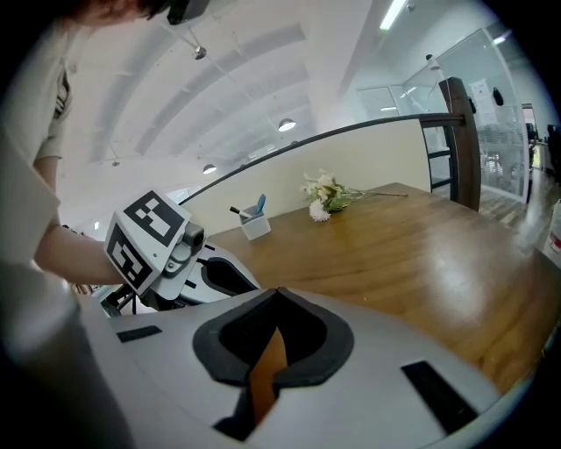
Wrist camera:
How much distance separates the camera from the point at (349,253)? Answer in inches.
8.1 in
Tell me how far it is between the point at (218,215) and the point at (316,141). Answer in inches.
24.0 in
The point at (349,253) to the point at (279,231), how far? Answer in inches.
9.8 in
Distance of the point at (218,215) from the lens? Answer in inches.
27.5 in
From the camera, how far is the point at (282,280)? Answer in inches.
8.2 in
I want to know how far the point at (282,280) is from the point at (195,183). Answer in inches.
226.7 in
